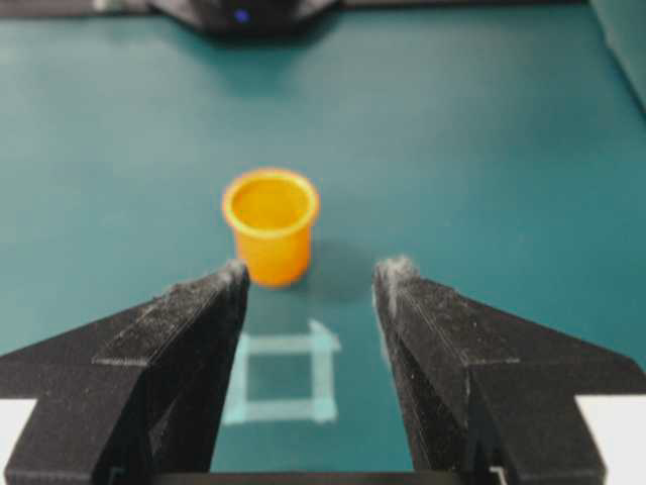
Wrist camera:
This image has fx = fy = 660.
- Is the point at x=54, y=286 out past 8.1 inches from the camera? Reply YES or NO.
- YES
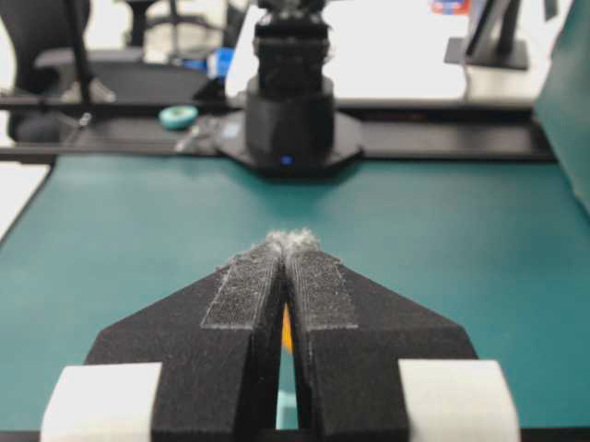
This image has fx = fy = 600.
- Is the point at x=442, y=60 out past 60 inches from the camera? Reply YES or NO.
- NO
